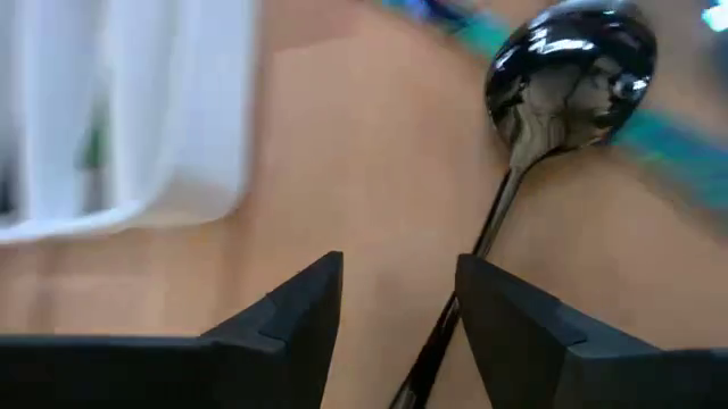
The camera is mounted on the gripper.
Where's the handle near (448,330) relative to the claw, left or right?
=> Hmm, right.
